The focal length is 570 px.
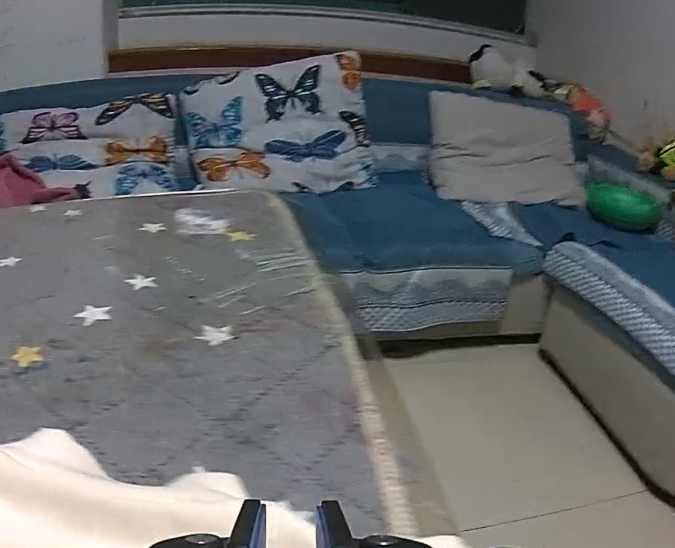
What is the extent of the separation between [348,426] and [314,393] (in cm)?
3.0

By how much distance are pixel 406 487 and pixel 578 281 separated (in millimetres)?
1346

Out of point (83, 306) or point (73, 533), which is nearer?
point (73, 533)

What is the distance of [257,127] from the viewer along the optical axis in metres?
1.813

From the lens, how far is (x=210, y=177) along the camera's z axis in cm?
172.9

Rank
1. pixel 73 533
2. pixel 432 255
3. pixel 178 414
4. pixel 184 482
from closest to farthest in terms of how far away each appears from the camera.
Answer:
pixel 73 533 < pixel 184 482 < pixel 178 414 < pixel 432 255

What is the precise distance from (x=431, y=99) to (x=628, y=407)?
1.294 m

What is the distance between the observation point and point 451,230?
5.192 feet

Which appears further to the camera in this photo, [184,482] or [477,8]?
[477,8]

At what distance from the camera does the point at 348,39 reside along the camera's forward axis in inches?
95.58

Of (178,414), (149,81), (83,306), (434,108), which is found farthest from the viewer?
(434,108)

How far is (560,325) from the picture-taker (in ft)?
4.959

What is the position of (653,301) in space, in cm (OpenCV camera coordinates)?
(77.4, 3.6, 123.6)

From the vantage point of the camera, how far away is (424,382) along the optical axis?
1.467 m

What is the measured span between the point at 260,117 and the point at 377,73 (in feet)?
2.191

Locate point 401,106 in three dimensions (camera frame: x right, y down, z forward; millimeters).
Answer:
(238, -622, 2017)

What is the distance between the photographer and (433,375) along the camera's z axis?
1.500 m

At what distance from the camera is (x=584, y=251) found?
1494 mm

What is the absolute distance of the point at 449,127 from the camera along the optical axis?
2.005m

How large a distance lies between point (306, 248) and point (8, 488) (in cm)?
32.6

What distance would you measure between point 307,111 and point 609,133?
129.2cm

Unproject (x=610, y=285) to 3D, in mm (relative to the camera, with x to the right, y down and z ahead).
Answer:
(700, 5, 1337)

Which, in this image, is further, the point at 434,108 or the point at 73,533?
the point at 434,108
